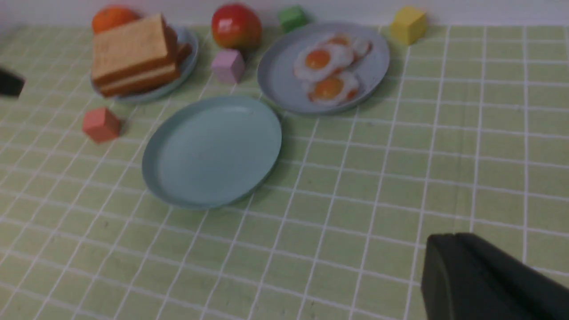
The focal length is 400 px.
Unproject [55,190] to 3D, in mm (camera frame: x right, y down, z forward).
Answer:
(-324, 32, 554)

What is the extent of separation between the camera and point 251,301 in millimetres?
408

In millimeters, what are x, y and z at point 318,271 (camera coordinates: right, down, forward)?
(26, 106, 410)

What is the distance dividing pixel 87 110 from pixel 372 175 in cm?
46.6

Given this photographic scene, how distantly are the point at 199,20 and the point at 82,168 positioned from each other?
32.5 cm

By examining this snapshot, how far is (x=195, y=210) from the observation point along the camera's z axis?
0.468m

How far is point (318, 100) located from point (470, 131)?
0.626 ft

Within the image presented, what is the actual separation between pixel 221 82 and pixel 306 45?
140 millimetres

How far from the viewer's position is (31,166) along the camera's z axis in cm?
59.5

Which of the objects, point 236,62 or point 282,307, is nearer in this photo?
point 282,307

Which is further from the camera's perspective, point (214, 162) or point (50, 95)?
point (50, 95)

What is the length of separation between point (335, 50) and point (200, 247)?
0.325m

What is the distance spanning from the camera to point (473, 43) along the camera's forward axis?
543mm

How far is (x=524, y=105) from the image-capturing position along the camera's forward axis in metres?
0.468

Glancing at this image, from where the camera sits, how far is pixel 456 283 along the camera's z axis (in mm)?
83

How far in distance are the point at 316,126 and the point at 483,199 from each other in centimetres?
21.4

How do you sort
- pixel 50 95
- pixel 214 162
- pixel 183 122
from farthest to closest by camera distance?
pixel 50 95 > pixel 183 122 > pixel 214 162

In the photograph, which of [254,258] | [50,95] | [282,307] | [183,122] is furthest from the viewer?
[50,95]

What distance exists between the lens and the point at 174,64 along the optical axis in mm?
590

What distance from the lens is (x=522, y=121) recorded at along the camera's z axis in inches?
17.98

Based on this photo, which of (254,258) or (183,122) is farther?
(183,122)

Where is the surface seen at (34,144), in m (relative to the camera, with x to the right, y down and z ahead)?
(-0.398, -0.036, 0.624)

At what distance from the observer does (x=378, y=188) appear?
17.64 inches
